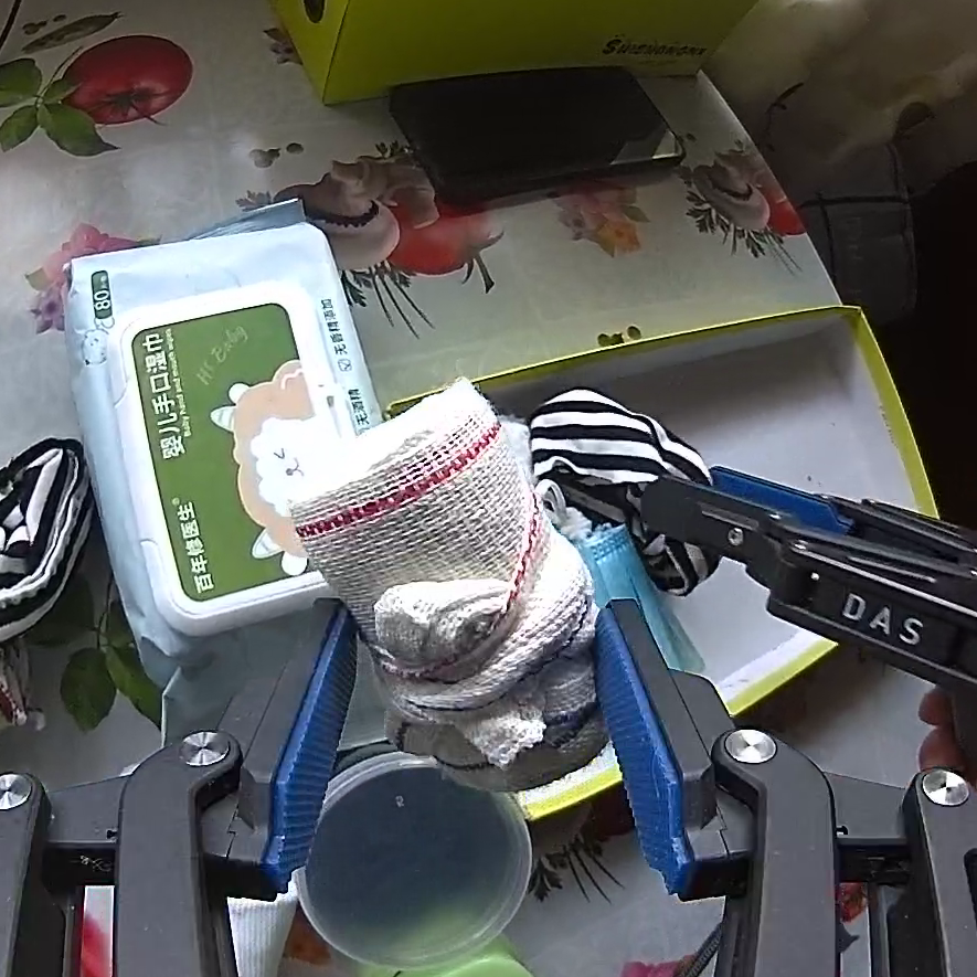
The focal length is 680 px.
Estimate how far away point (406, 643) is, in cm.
10.5
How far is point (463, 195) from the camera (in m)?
0.304
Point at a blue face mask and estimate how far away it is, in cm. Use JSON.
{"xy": [611, 553], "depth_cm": 23.4}
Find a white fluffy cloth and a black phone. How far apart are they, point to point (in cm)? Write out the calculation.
White fluffy cloth: pixel (426, 529), depth ~ 10.7 cm
Black phone: pixel (494, 135), depth ~ 31.7 cm
Difference across the image ~ 17.0 cm
Depth difference = 31.7 - 10.7 = 21.0 cm
Distance = sqrt(difference across the image**2 + depth difference**2) = sqrt(17.0**2 + 21.0**2) = 27.0 cm
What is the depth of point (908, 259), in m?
0.690
